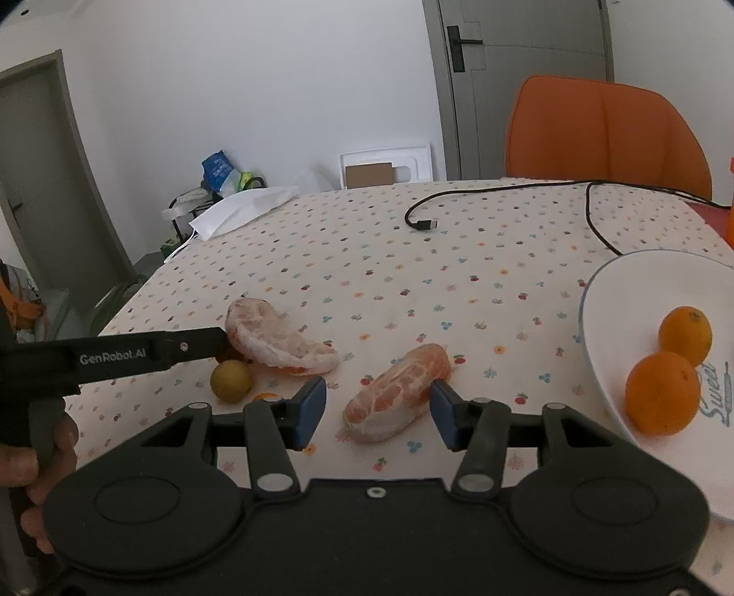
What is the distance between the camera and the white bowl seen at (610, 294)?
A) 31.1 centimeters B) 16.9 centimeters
B
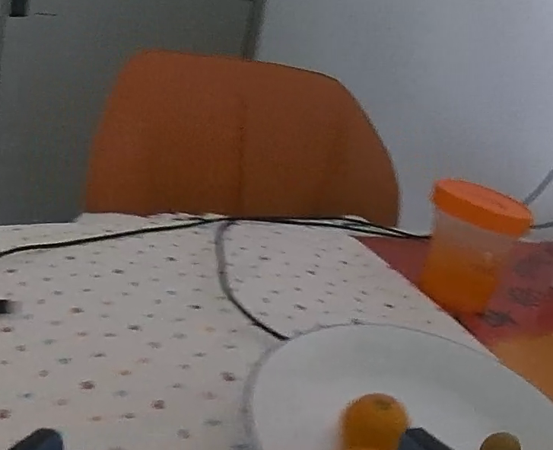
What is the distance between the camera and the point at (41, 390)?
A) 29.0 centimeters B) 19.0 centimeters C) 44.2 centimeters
A
